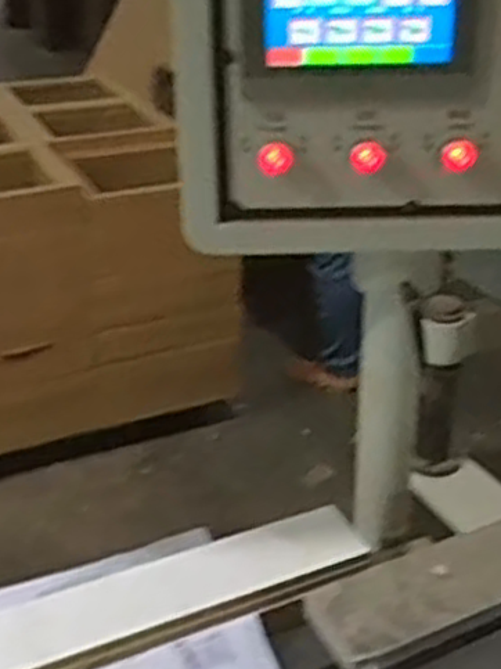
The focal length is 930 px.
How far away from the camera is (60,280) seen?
232.5 cm

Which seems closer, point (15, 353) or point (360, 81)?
point (360, 81)

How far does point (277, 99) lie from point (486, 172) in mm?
192

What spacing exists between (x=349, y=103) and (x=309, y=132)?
0.042m

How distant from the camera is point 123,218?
227.3 cm

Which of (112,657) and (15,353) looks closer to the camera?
(112,657)

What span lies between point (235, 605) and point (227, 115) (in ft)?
1.467

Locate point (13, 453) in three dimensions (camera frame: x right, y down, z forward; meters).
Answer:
(-0.614, 0.306, 2.478)

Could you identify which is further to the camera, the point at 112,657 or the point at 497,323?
the point at 497,323

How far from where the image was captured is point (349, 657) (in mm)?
765

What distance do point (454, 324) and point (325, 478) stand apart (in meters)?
0.986

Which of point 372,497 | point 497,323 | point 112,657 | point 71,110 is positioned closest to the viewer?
point 112,657

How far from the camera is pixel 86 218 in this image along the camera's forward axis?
2.220 metres

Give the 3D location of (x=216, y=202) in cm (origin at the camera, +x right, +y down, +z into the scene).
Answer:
(-2.9, -11.5, 81.2)

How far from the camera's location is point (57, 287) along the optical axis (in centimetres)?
232.5

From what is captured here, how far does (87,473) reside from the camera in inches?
98.32

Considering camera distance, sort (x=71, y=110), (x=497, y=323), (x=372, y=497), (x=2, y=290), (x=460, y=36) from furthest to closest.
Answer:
1. (x=71, y=110)
2. (x=2, y=290)
3. (x=497, y=323)
4. (x=372, y=497)
5. (x=460, y=36)

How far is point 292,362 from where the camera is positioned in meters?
2.610

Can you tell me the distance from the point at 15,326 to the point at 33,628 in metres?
1.602

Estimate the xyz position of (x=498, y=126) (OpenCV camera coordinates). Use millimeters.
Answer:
(212, -177, 781)

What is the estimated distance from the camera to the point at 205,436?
2563 millimetres

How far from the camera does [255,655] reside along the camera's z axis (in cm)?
86.2

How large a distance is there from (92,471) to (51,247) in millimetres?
619
